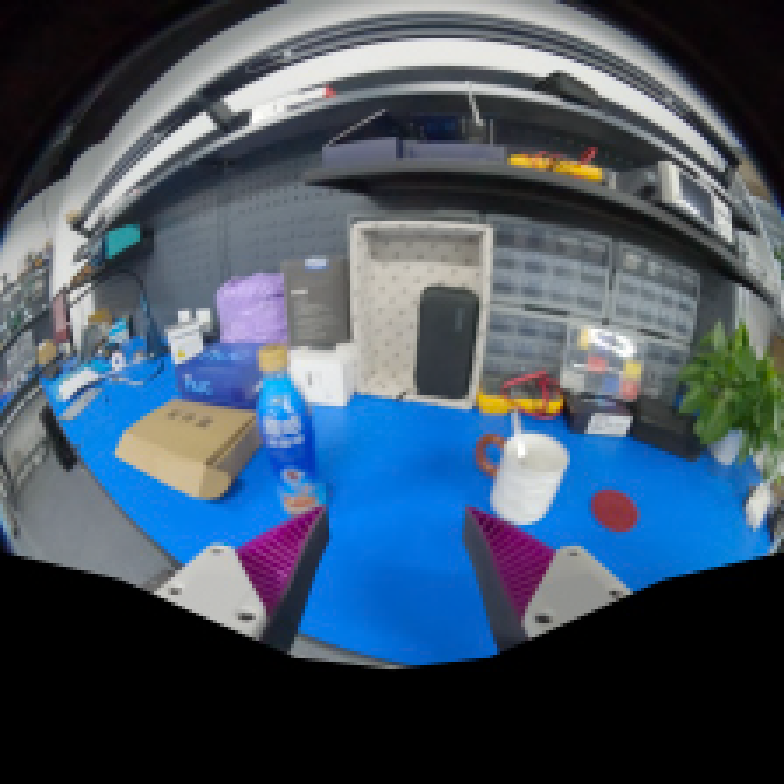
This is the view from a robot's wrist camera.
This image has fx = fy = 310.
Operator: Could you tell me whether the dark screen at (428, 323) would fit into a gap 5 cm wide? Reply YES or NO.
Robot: NO
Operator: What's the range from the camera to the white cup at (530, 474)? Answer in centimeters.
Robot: Approximately 30.0 cm.
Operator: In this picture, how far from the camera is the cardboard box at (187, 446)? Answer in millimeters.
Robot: Estimated at 369 mm.
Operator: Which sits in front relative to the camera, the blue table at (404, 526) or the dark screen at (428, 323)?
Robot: The blue table is nearer.
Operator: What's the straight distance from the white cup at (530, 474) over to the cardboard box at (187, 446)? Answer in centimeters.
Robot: My estimate is 45.7 cm.
